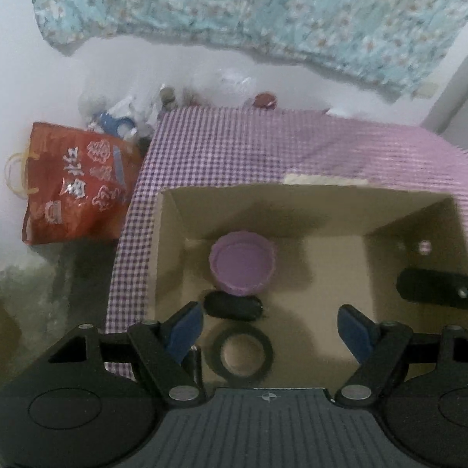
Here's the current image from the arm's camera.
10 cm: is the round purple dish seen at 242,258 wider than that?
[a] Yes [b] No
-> b
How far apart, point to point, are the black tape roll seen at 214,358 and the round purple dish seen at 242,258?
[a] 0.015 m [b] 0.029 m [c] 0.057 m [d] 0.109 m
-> d
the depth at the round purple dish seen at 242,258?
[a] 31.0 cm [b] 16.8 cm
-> a
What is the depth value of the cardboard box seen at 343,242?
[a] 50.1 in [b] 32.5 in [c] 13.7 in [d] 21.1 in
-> c
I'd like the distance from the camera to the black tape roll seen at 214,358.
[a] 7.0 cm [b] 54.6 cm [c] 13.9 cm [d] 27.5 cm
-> d
